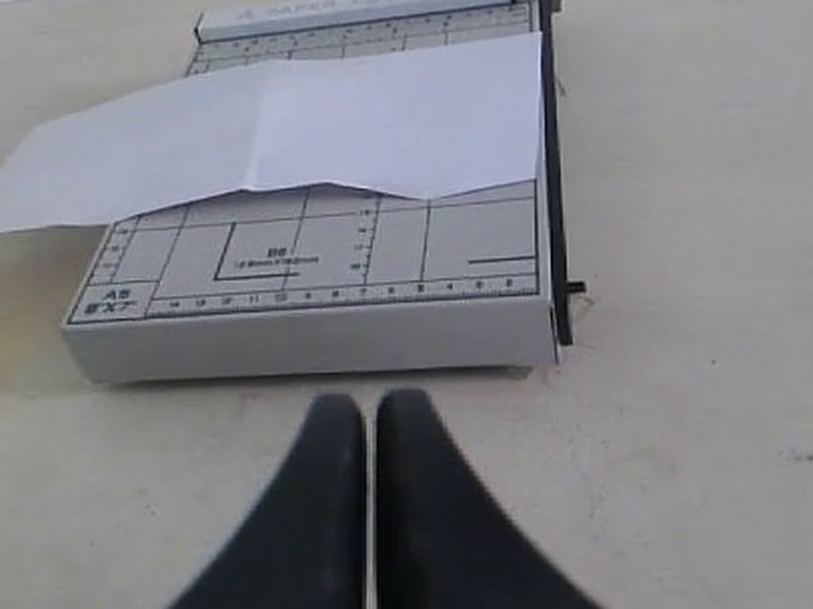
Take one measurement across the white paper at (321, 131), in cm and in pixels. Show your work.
True size ≈ 25.3 cm
Edge pixels: (2, 165), (540, 109)
Size in the image = √((540 − 2)² + (165 − 109)²) = 541 px
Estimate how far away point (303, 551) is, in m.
0.081
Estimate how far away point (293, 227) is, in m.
0.375
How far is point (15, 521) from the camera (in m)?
0.342
